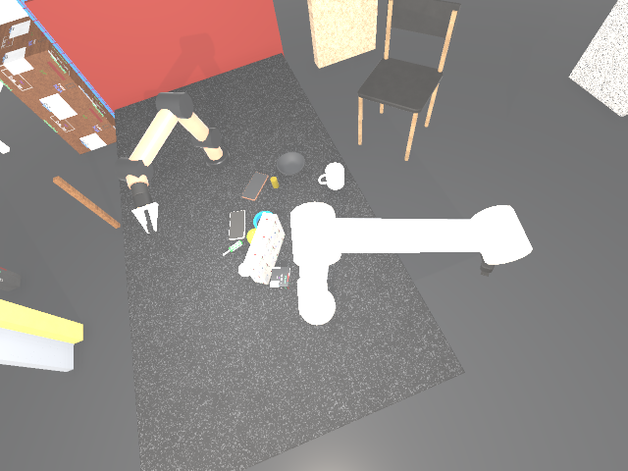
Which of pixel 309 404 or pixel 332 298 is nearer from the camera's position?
pixel 309 404

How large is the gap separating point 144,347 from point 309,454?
0.961m

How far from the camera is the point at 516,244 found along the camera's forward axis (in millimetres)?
700

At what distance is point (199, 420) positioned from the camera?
3.417 feet

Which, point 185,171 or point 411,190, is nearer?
point 185,171

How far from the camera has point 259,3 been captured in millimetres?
1703

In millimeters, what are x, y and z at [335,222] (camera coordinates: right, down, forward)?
(45, -28, 676)

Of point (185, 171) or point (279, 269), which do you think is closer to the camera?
point (279, 269)

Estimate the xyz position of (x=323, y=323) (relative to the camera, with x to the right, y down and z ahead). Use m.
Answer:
(0.033, 0.315, 1.132)

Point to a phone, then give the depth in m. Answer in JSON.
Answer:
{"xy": [236, 225], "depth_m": 1.381}

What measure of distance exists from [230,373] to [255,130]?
1.172 m

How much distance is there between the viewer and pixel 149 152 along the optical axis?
121.8cm

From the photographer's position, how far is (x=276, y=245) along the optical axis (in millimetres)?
1254

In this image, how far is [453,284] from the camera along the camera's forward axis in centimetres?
185.2

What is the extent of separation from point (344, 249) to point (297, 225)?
11.5 cm

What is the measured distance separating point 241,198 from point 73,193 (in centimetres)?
127.0

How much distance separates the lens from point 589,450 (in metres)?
1.424

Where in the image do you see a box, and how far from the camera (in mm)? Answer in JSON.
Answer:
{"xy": [280, 278], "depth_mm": 1220}

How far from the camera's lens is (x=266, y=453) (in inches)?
38.42
